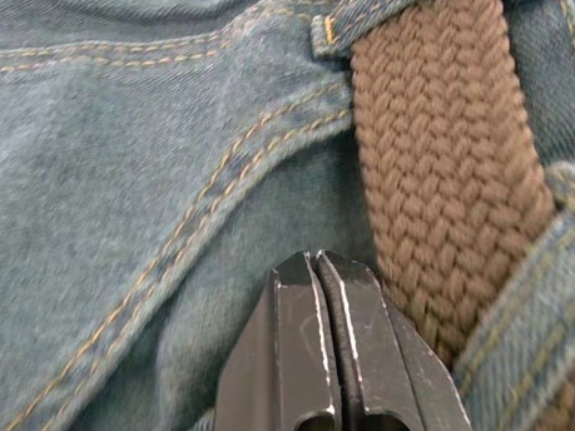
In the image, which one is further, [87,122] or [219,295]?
[87,122]

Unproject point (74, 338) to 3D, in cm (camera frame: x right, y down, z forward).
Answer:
(-3.8, 2.2, 8.5)

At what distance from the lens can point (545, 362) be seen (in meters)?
0.068

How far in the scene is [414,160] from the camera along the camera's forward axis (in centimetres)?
8.8

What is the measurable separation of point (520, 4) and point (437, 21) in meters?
0.029

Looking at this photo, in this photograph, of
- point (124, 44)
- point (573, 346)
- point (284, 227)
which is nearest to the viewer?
point (573, 346)

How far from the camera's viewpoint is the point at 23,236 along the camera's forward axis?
9.3 cm

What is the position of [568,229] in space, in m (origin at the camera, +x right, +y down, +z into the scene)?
(0.042, 0.002, 0.074)

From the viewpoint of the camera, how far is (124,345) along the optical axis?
0.084 metres

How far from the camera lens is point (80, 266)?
9.2cm

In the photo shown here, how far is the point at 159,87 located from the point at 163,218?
3.6cm

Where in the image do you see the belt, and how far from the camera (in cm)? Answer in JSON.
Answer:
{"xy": [437, 166], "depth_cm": 8.6}

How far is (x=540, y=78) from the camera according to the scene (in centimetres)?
10.3

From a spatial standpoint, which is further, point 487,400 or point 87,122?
point 87,122

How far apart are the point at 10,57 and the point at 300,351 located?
0.356ft

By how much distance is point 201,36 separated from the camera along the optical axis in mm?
119

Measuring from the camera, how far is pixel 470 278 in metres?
0.078
